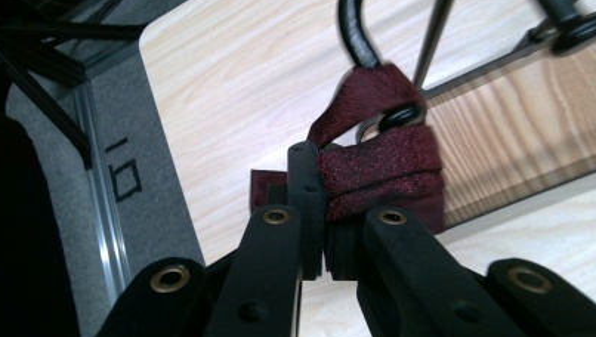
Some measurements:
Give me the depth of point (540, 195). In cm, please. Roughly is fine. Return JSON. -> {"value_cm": 24}
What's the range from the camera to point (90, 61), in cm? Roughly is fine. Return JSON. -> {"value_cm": 121}
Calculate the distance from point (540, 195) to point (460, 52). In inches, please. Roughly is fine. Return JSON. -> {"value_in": 5}
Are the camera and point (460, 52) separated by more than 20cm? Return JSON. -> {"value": true}
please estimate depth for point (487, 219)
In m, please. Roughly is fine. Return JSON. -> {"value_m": 0.24}
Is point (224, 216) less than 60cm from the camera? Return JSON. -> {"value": true}
